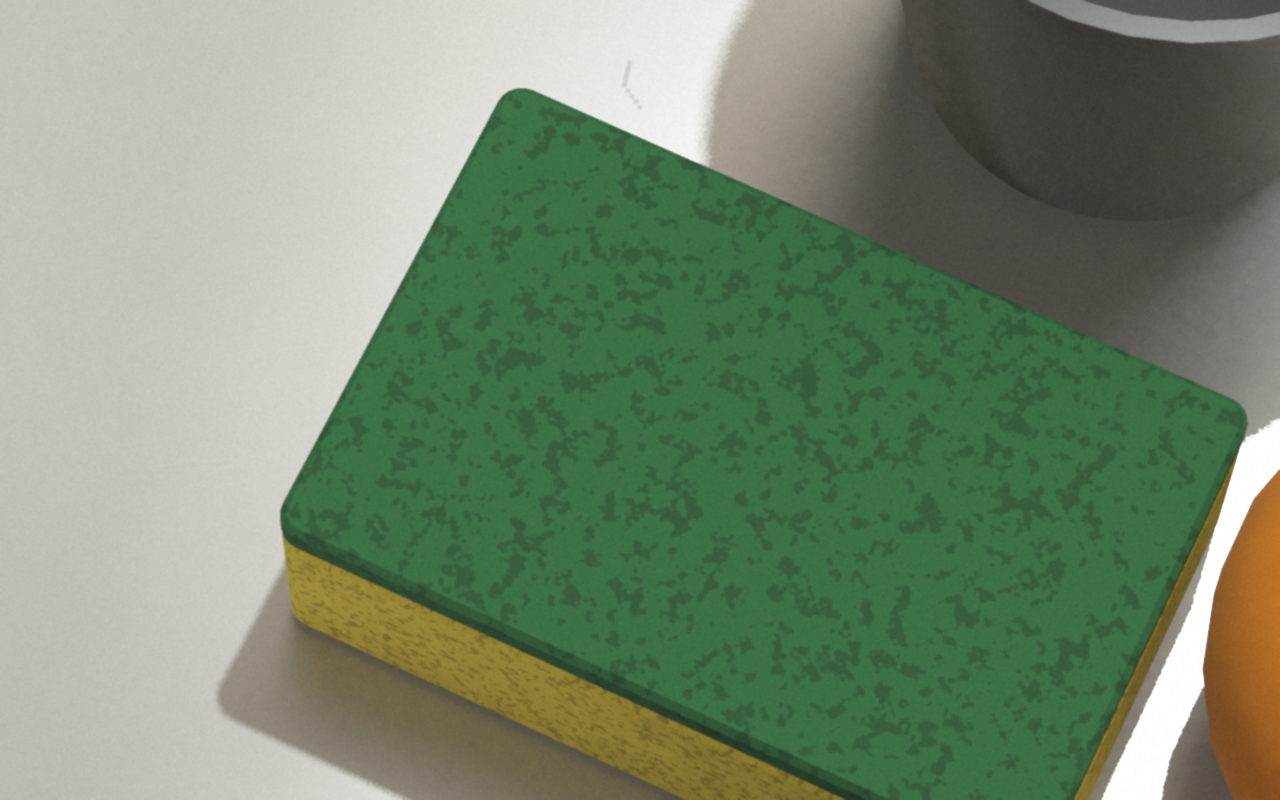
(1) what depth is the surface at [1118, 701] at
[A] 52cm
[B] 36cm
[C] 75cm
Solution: C
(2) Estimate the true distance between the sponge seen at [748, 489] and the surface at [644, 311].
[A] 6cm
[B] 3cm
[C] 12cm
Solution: B
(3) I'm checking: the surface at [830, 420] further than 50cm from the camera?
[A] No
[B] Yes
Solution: B
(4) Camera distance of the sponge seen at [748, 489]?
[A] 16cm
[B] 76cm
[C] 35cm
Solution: B
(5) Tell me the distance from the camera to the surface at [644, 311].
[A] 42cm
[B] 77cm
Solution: B
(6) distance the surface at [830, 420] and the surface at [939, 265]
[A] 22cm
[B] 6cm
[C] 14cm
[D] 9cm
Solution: B
